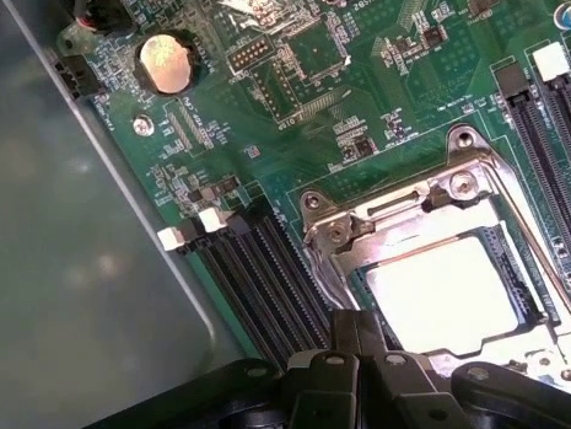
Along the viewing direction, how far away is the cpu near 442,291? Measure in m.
0.162
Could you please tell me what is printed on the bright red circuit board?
The circuit board is green, not red.
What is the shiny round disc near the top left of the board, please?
It looks like a coin cell battery.
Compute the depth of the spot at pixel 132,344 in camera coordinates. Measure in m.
0.170
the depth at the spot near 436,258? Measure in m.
0.157
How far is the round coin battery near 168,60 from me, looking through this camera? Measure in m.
0.163
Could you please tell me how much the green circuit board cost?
Sorry, I can't tell its price from the photo.
